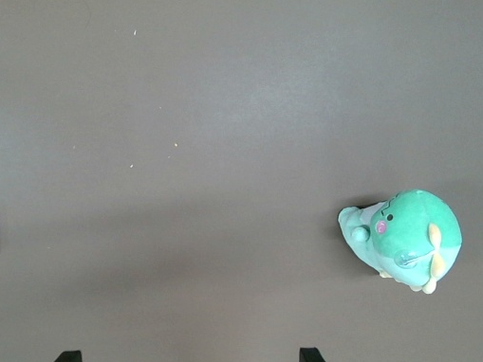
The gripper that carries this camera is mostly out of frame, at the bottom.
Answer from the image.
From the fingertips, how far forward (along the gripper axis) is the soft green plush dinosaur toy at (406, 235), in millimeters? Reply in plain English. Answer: The fingertips would draw even with the soft green plush dinosaur toy at (406, 235) after a forward move of 278 millimeters.
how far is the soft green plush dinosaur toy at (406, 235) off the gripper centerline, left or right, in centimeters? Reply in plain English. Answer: The left/right gap between the gripper fingers and the soft green plush dinosaur toy at (406, 235) measures 24.4 centimeters right.
